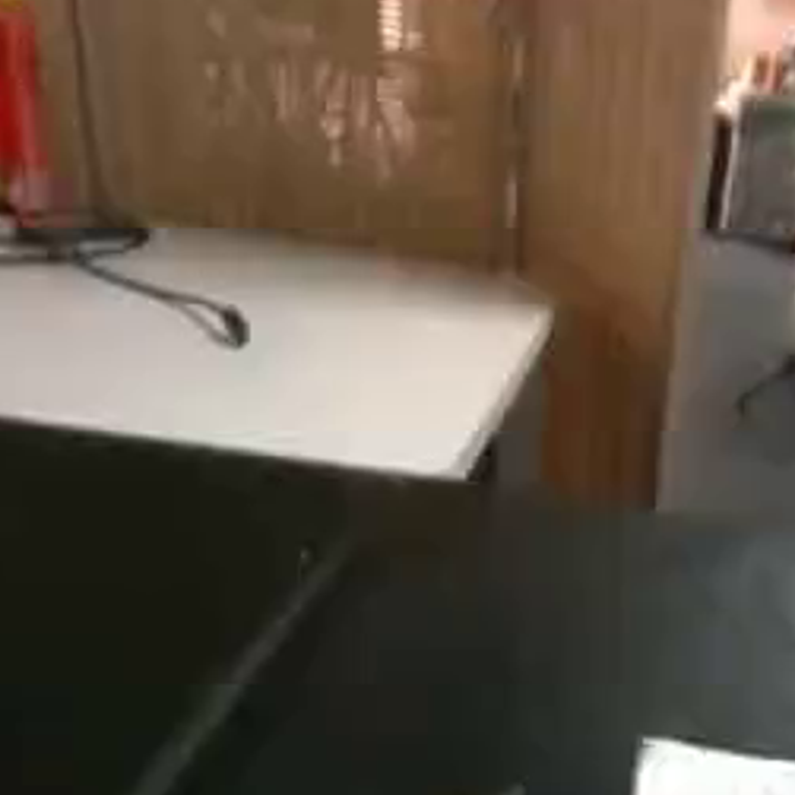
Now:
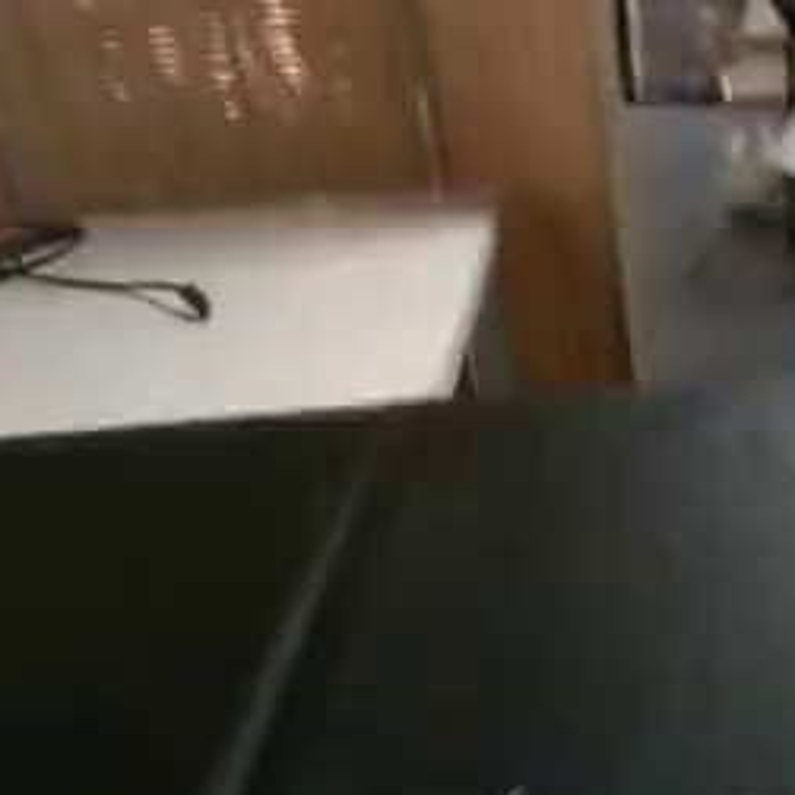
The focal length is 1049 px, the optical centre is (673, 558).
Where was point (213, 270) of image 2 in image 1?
[264, 301]
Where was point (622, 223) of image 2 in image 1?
[678, 347]
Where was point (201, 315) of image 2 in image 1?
[237, 341]
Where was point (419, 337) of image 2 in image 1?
[450, 413]
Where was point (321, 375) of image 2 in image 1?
[339, 428]
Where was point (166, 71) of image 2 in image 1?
[278, 107]
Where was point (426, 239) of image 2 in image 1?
[482, 317]
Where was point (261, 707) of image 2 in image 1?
[163, 773]
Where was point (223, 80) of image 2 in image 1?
[331, 128]
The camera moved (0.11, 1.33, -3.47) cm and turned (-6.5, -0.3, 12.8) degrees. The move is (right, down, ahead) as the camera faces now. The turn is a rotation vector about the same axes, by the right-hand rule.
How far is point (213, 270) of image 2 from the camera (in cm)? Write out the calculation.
Match in image 1: (264, 301)
Lens distortion: small
Corrected for the turn = (264, 301) rotated by (6.5, 0.3, -12.8) degrees = (197, 273)
Shift in x = 197 - 213 = -16 px
Pixels from centre = 197 - 673 = -476 px
Depth = (focal length * move right - pixels from centre * move ahead) / shift = (1049 * 0.11 - (-476) * (-3.47)) / (-16) = (115.39 - 1651.72) / (-16) = -1536.33 / (-16) = 96.0 cm
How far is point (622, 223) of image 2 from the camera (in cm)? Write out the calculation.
Match in image 1: (678, 347)
Lens distortion: small
Corrected for the turn = (678, 347) rotated by (6.5, 0.3, -12.8) degrees = (622, 224)
Shift in y = 224 - 223 = 1 px, too small to triangulate
Depth by eye ≈ 105.1 cm
